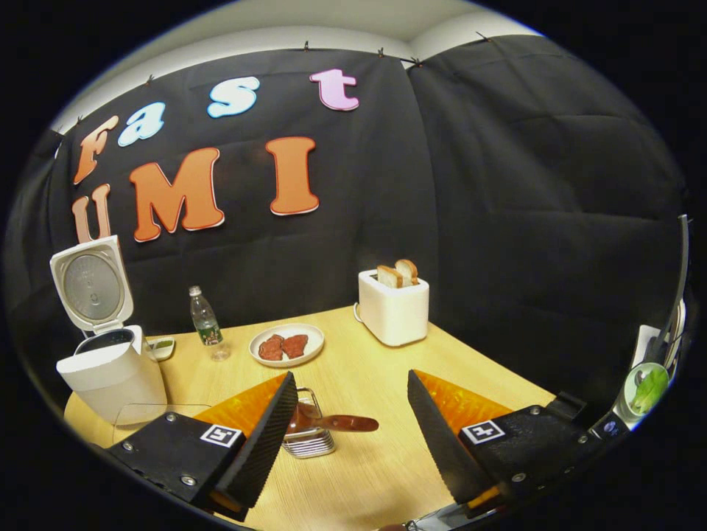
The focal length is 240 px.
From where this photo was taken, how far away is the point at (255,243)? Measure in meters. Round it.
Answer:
0.72 m
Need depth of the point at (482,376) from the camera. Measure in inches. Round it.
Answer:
14 in
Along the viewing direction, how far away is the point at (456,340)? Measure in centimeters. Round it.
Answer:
51 cm
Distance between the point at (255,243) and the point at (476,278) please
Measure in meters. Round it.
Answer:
0.79 m
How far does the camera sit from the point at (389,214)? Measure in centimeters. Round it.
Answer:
85 cm
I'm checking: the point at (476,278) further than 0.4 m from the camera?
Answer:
Yes
